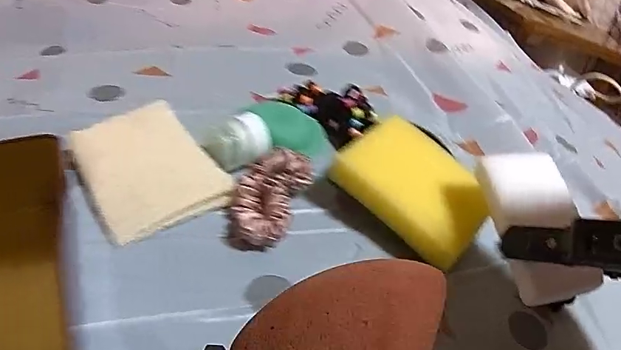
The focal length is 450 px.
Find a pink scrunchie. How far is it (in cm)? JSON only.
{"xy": [269, 199], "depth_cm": 28.5}
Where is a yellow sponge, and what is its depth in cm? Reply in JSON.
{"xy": [405, 192], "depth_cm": 28.5}
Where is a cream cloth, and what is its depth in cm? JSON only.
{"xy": [151, 180], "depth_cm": 27.1}
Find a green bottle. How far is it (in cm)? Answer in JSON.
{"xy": [265, 136], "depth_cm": 30.8}
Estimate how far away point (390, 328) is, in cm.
10.5
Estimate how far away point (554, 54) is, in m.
1.004
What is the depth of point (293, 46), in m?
0.501
